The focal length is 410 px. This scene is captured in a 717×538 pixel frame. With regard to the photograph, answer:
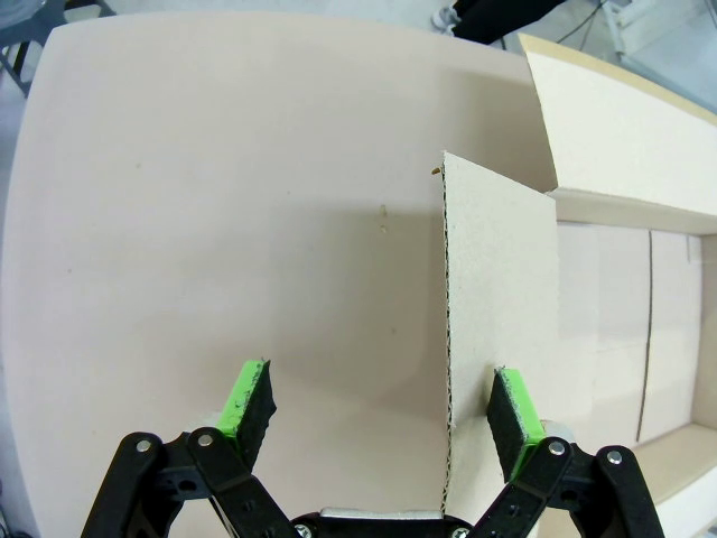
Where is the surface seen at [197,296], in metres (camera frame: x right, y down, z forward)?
(-0.117, 0.016, 0.281)

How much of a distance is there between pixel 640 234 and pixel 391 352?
296mm

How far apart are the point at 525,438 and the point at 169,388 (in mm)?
259

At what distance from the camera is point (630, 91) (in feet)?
0.81

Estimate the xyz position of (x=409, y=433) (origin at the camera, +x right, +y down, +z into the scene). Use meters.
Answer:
(0.041, 0.127, 0.308)

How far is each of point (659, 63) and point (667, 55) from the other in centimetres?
7.9

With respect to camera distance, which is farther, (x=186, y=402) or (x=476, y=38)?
(x=476, y=38)

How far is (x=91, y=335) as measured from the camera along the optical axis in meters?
0.26

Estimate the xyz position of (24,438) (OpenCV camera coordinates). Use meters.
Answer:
(-0.292, 0.143, 0.246)

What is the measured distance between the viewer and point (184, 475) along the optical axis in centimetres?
8.9

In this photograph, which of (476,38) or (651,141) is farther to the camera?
(476,38)

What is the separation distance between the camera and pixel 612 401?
0.35 m

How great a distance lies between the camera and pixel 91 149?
265 millimetres

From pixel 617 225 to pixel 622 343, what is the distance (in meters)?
0.12

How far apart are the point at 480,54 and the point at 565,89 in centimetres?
12.8

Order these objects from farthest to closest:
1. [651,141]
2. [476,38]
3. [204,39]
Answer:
[476,38]
[204,39]
[651,141]

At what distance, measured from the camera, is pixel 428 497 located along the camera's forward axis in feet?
1.02

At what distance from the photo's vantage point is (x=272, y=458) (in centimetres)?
28.8

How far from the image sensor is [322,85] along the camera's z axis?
301 mm

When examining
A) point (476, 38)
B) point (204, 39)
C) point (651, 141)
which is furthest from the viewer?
point (476, 38)

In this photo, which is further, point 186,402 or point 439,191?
point 439,191

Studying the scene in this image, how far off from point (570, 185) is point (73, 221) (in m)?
0.35

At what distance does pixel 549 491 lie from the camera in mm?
79
